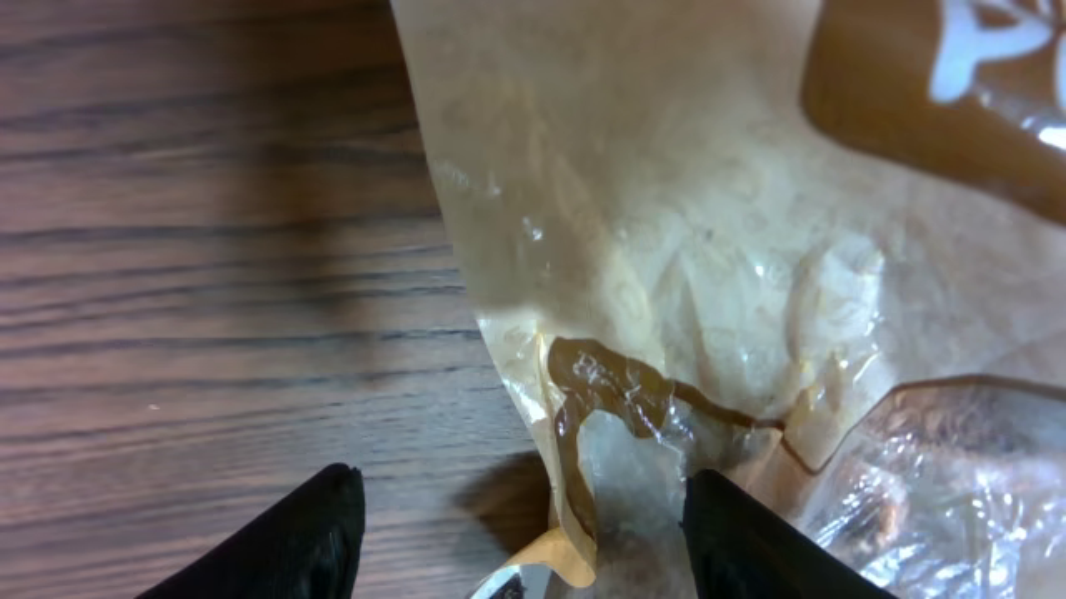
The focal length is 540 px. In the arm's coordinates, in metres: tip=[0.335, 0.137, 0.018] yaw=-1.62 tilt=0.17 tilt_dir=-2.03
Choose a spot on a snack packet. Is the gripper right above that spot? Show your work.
Snack packet: at (750, 180)
Spot straight below the gripper: (511, 408)
Error right in the picture ≈ 0.039 m
Error up in the picture ≈ 0.051 m
Picture right, in the arm's axes = (cos(yaw), sin(yaw)) = (cos(-1.62), sin(-1.62)) = (-0.049, -0.999)
Picture up, in the arm's axes = (-sin(yaw), cos(yaw)) = (0.999, -0.049)
Move = error right * picture right + error up * picture up = 0.039 * (-0.049, -0.999) + 0.051 * (0.999, -0.049) = (0.049, -0.041) m
Goal = tip + move = (0.335, 0.137) + (0.049, -0.041) = (0.384, 0.096) m
Distance to move = sqrt(0.049^2 + (-0.041)^2) = 0.064 m
Lined up (within 0.02 m)? 0.064 >= 0.02, so no
